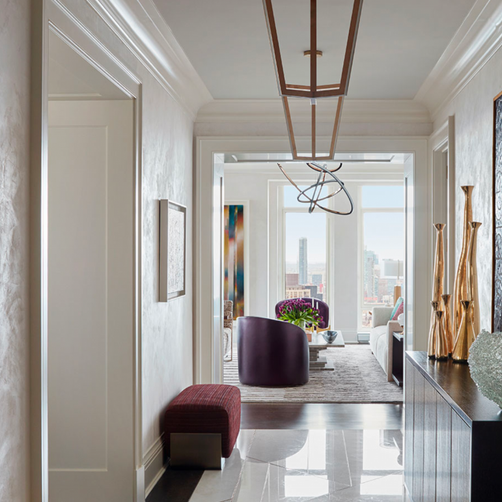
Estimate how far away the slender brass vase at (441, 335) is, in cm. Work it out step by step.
Opposite edges: (441, 310), (441, 360)
Physical size: about 26.2 cm
Size in the image = 360 - 310 = 50 px
Focal length: about 630 px
Distance = focal length * physical size / size in the image = 630 * 26.2 / 50 = 330.1 cm
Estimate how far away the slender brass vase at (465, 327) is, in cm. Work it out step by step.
Opposite edges: (471, 299), (461, 362)
Physical size: about 31.9 cm
Size in the image = sqrt((471 - 461)^2 + (362 - 299)^2) = 64 px
Distance = focal length * physical size / size in the image = 630 * 31.9 / 64 = 314.0 cm
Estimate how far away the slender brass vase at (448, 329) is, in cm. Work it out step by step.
Opposite edges: (446, 293), (449, 357)
Physical size: about 33.7 cm
Size in the image = sqrt((449 - 446)^2 + (357 - 293)^2) = 64 px
Distance = focal length * physical size / size in the image = 630 * 33.7 / 64 = 331.7 cm
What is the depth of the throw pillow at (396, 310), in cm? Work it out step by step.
Opposite edges: (401, 296), (390, 320)
Physical size: about 38.5 cm
Size in the image = sqrt((401 - 390)^2 + (320 - 296)^2) = 26 px
Distance = focal length * physical size / size in the image = 630 * 38.5 / 26 = 932.9 cm
